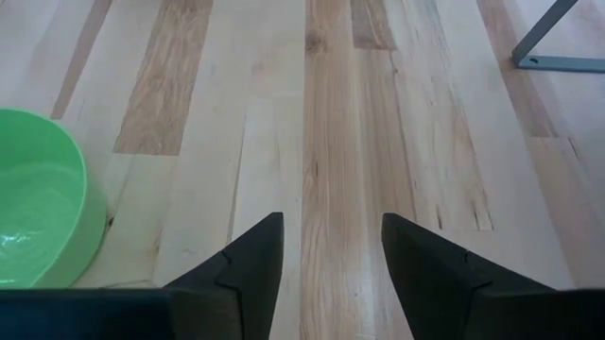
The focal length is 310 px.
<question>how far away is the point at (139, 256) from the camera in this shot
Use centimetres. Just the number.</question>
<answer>18.3</answer>
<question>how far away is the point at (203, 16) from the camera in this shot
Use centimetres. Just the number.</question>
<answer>27.6</answer>
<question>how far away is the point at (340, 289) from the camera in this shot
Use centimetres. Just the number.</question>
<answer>18.3</answer>
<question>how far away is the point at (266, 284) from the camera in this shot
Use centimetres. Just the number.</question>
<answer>7.9</answer>
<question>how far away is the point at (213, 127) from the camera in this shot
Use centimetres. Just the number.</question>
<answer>22.6</answer>
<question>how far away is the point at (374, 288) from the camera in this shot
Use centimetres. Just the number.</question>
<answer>18.4</answer>
